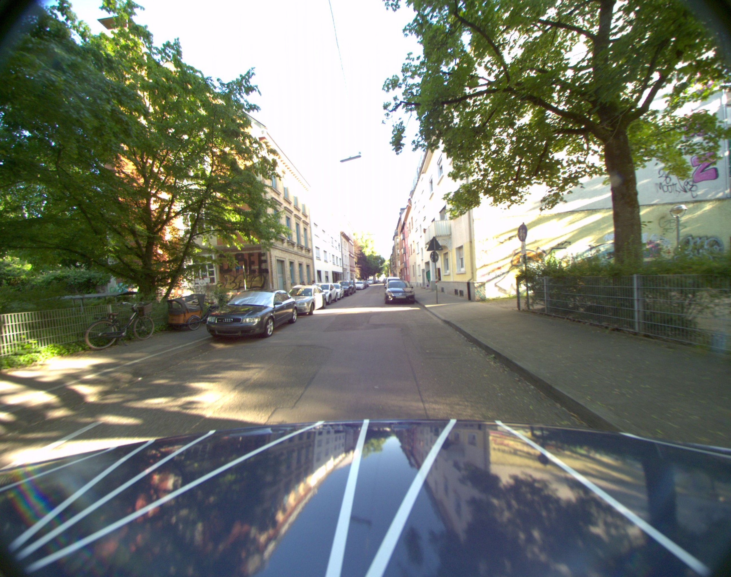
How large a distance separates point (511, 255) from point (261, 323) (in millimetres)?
11255

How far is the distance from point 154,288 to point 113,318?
18.6 ft

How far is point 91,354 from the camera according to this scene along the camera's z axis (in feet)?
20.5

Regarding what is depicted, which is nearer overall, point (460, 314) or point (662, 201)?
point (460, 314)

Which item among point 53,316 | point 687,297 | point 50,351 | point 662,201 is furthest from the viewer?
point 662,201

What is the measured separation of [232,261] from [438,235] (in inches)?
496

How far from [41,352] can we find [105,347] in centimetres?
108

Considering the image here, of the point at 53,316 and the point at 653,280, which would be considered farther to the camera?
the point at 53,316

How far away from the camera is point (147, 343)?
7813 millimetres

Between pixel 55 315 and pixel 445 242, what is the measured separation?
1735 cm

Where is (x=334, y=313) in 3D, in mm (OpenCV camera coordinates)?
(-1770, 1166, 13770)

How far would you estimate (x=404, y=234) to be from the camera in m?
48.1

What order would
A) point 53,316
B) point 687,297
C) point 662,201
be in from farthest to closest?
point 662,201, point 53,316, point 687,297

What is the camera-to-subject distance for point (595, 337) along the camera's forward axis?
5434 millimetres

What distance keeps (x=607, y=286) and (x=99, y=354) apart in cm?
1170

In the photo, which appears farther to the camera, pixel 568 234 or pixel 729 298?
pixel 568 234

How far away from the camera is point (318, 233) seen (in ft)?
101

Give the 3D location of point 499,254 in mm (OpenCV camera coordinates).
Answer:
(6347, -1746, 12251)

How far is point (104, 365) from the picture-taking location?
5886 millimetres

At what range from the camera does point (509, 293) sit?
12.3 metres

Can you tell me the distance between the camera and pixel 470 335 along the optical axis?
6913 mm

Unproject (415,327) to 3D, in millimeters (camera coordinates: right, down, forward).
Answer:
(1712, 1281, 9115)

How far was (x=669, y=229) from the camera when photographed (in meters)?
11.6
